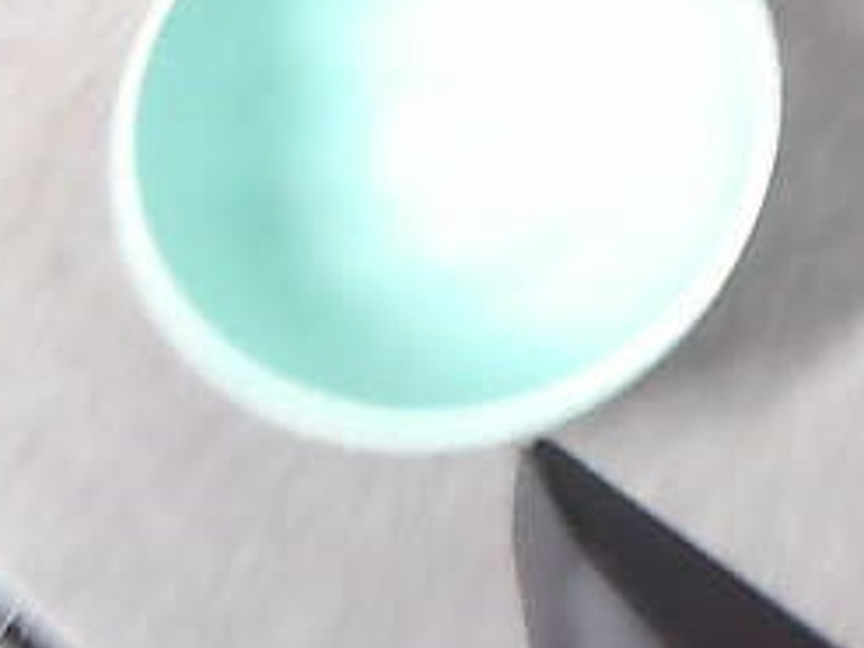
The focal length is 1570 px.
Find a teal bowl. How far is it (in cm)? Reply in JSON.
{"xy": [449, 113], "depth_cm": 34.1}
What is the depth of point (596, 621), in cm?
10.0
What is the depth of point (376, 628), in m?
0.309
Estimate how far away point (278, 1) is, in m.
0.331
